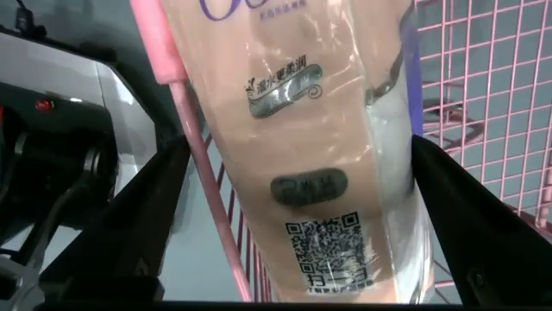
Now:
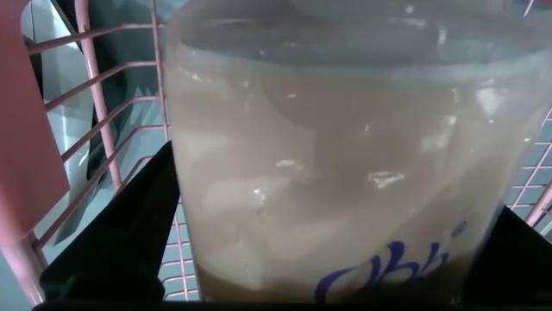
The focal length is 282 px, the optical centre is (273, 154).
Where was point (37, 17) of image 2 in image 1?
[103, 88]
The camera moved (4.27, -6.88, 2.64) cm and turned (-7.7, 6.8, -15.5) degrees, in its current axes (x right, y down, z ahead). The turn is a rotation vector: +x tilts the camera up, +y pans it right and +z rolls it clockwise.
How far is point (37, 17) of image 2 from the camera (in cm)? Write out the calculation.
Match in image 1: (103, 88)
Lens distortion: small
Without the rotation = (103, 88) rotated by (7.7, -6.8, 15.5) degrees = (76, -16)
Shift in x = 76 - 37 = 39 px
Pixels from centre = 76 - 273 = -197 px
Depth = (focal length × move right - pixels from centre × move ahead) / shift = (282 × 4.27 - (-197) × 2.64) / 39 = (1204.14 - (-520.08)) / 39 = 1724.22 / 39 = 44.2 cm
